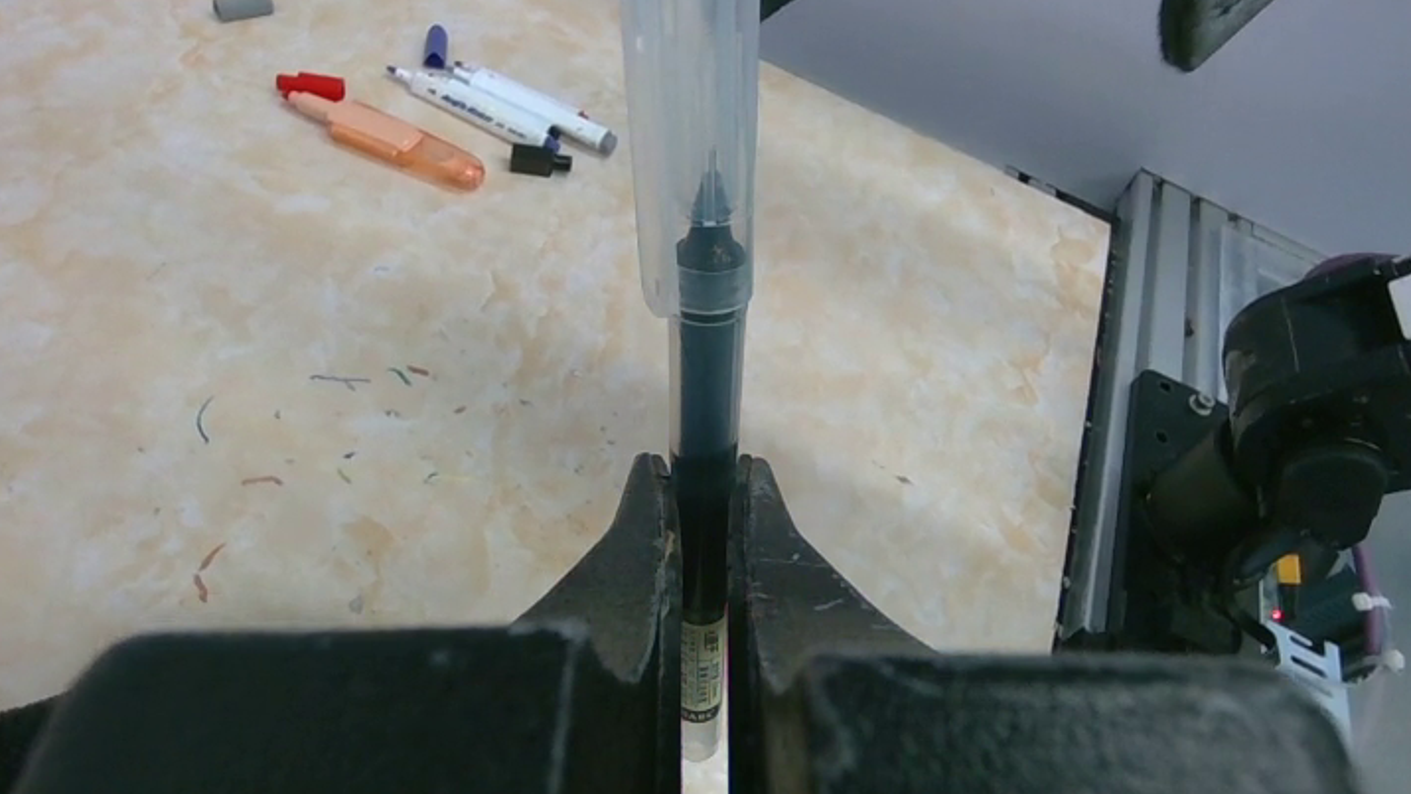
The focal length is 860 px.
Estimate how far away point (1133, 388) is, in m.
0.48
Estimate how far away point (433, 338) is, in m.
0.39
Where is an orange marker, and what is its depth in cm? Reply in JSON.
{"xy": [368, 131], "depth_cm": 44.7}
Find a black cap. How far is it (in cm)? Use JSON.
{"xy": [537, 160], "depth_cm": 46.9}
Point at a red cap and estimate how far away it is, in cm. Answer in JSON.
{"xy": [328, 87], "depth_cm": 46.3}
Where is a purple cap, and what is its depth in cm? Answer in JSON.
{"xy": [437, 32], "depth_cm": 51.7}
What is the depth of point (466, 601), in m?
0.33
